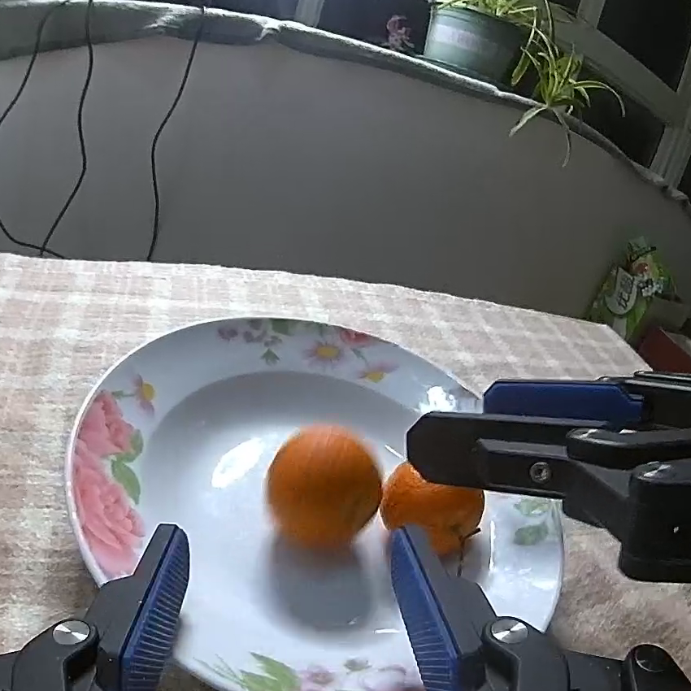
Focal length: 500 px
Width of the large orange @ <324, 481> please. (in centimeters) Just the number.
3.6
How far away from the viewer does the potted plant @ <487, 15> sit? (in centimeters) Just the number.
48.4
